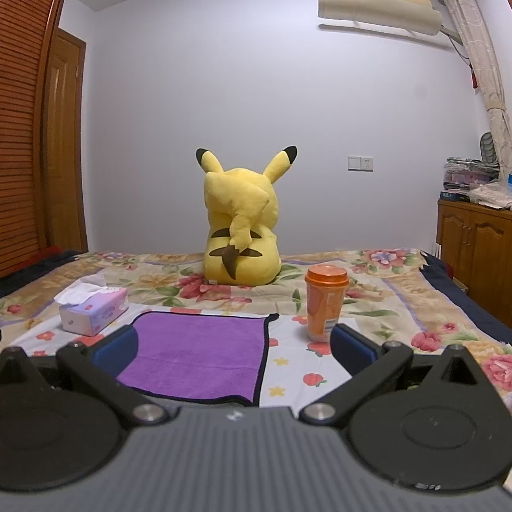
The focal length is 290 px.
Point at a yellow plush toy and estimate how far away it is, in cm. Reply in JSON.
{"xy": [242, 203], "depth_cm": 80.7}
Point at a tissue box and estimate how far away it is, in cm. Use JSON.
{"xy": [86, 319], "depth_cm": 52.3}
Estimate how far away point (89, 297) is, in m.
0.58
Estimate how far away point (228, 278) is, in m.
0.86
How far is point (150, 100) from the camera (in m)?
1.75
